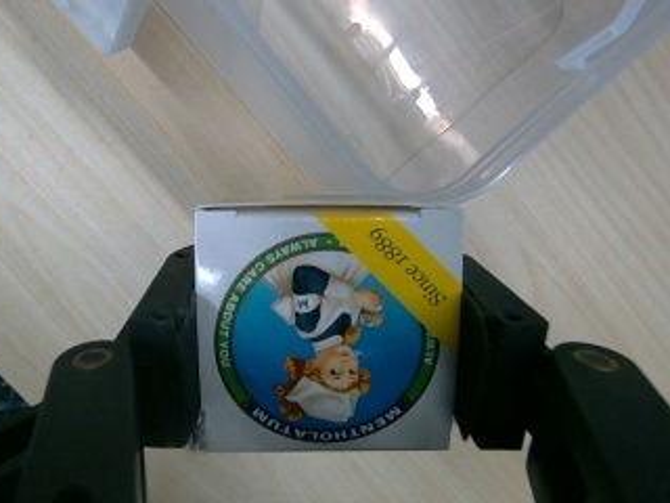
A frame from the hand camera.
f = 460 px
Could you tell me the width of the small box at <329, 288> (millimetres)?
43 millimetres
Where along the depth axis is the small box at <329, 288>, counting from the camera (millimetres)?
74 millimetres
